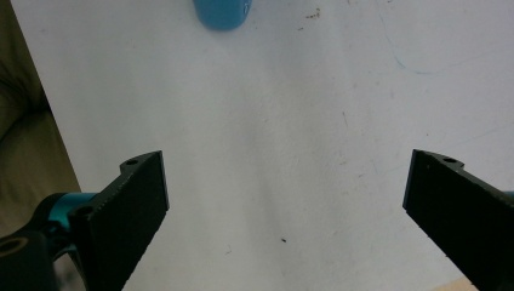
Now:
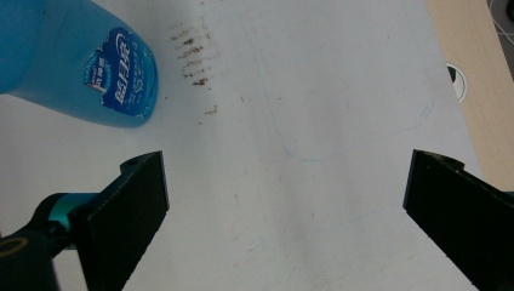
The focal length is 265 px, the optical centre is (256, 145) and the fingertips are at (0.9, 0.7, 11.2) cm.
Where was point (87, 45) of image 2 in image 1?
out of view
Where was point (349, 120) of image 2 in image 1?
[467, 27]
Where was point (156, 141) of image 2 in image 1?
[251, 51]
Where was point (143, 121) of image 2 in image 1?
[238, 23]
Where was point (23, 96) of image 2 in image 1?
out of view
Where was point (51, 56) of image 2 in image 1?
out of view
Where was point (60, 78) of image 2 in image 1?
out of view
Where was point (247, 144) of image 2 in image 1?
[355, 54]
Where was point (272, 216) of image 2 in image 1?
[383, 136]
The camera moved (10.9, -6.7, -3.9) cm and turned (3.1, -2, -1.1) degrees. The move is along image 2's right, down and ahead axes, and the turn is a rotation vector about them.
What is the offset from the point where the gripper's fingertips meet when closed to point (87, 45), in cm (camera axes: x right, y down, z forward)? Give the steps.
Same point in image 1: out of view, so can't triangulate
Depth ≈ 15.7 cm
Right of the camera ≈ -10.2 cm
Down from the camera ≈ -6.0 cm
From the fingertips = (right, down, depth) - fingertips = (-10.2, -6.0, 15.7) - (0.9, 0.7, 11.2) = (-11.1, -6.7, 4.5) cm
Is that point where the fingertips would close? no
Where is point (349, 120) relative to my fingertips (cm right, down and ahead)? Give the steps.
Same point in image 1: (467, 27)
Lens distortion: small
With the camera's turn undone = (467, 27) rotated by (-3.1, 2, 1.1) degrees = (480, 45)
Parallax in x = 480 - 349 = 131 px
Pixels from centre = 480 - 256 = 224 px
Depth = (focal length * move right - pixels from centre * move ahead) / parallax = (265 * 10.9 - 224 * (-3.9)) / 131 = (2888.5 - (-873.6)) / 131 = 3762.1 / 131 = 28.7 cm
Right of the camera = (x - centre x) * depth / focal length = (349 - 256) * 28.7 / 265 = 10.1 cm
Down from the camera = (y - centre y) * depth / focal length = (120 - 145) * 28.7 / 265 = -2.7 cm
From the fingertips = (right, down, depth) - fingertips = (10.1, -2.7, 28.7) - (0.9, 0.7, 11.2) = (9.2, -3.4, 17.5) cm
Is that point where the fingertips would close? no
